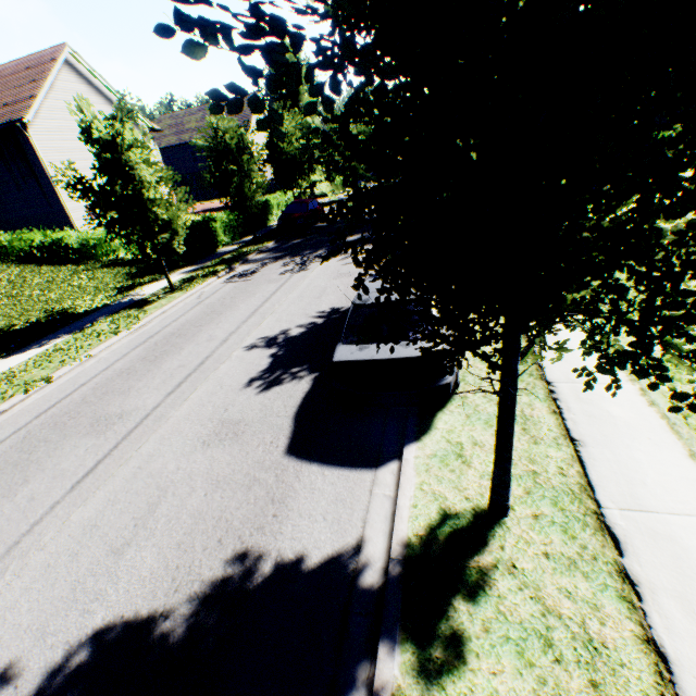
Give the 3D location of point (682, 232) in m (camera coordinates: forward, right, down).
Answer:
(1.46, 1.40, -0.49)

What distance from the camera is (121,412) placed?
6863 mm

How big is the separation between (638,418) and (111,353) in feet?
37.7

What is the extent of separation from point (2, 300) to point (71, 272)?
3.81m

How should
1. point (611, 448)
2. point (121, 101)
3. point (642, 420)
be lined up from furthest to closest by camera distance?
point (121, 101), point (642, 420), point (611, 448)

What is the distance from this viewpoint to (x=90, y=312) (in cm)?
1298

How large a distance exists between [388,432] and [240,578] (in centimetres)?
263

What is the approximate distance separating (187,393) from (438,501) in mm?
5401

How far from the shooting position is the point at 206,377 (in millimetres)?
7555

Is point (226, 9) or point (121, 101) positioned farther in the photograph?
point (121, 101)

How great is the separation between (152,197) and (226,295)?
392cm

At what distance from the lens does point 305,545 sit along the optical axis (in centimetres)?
391

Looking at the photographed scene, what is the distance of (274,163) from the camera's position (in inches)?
919

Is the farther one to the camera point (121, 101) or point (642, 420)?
point (121, 101)

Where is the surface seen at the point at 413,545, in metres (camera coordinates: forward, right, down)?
(3.61, 0.68, 2.05)

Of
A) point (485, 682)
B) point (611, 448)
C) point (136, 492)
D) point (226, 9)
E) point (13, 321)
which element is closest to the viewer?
point (226, 9)

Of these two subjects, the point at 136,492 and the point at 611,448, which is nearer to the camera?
the point at 611,448

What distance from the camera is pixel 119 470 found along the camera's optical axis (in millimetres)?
5430

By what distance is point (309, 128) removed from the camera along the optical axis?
2654 millimetres

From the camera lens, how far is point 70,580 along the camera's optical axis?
3.97 m

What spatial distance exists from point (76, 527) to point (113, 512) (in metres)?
0.44

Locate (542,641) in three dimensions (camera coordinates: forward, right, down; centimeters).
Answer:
(279, 156, 235)

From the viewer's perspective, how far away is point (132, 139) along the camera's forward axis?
35.6ft
